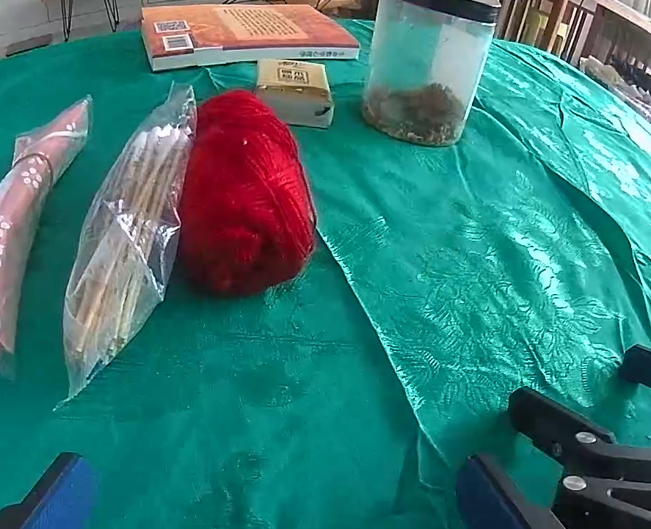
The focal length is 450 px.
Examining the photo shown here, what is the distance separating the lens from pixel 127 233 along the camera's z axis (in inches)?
5.51

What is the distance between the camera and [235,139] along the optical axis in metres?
0.185

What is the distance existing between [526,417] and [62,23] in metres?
2.860

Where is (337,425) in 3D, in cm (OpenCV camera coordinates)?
(0.5, 5.9, 16.0)

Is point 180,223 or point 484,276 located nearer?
point 180,223

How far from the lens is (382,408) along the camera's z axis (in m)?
0.168

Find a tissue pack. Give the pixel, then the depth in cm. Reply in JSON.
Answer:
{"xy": [294, 92], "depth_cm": 30.3}

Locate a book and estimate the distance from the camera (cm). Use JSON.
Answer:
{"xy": [245, 35], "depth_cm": 40.0}

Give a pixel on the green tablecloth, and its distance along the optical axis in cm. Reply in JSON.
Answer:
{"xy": [267, 413], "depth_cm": 15.9}

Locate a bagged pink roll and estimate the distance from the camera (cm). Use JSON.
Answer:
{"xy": [3, 244], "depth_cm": 15.7}

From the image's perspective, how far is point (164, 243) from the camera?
15.3 centimetres

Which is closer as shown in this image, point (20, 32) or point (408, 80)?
point (408, 80)

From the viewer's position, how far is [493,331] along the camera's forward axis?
206mm

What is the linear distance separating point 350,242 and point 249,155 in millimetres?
76

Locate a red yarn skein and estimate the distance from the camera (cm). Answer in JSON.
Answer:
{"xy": [246, 193], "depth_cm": 17.2}

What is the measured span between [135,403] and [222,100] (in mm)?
157

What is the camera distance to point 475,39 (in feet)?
0.892

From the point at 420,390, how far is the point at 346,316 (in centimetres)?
4.6

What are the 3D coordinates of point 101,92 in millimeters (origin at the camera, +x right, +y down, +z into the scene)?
(-185, -155, 335)

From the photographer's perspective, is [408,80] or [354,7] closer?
[408,80]

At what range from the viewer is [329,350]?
183 millimetres

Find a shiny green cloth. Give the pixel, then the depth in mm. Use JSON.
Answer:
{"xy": [524, 237], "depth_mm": 264}

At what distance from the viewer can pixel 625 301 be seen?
0.242m
